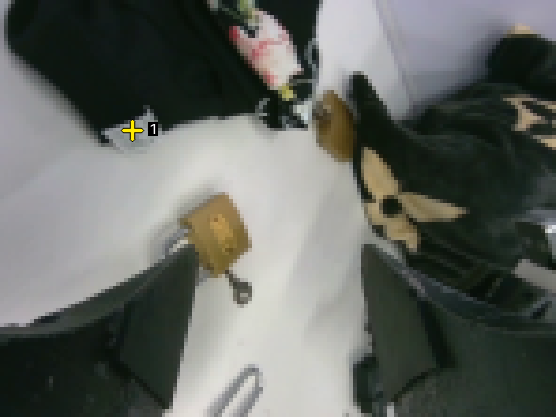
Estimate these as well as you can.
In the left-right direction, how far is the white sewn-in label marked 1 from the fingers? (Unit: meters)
left by 0.080
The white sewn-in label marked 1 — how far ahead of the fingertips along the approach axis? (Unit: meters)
0.072
